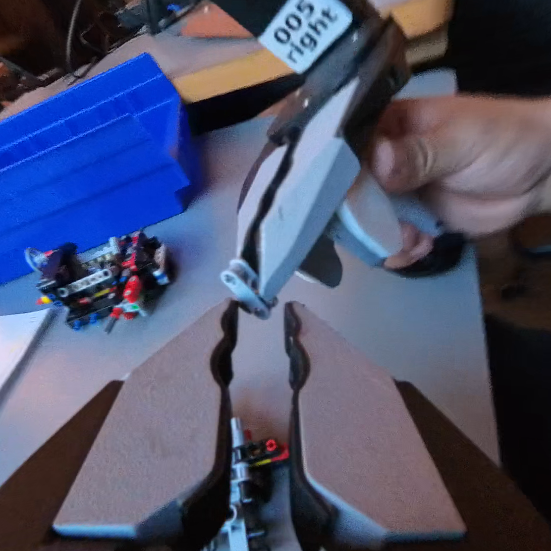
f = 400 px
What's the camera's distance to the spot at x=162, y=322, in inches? about 11.9 inches
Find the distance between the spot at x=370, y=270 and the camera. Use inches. about 10.8 inches
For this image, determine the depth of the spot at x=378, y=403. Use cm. about 8.5 centimetres
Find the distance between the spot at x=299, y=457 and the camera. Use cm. about 7.1 centimetres
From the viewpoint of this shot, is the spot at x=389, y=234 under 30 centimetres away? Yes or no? yes
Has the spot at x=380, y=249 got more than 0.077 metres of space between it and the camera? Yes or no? yes
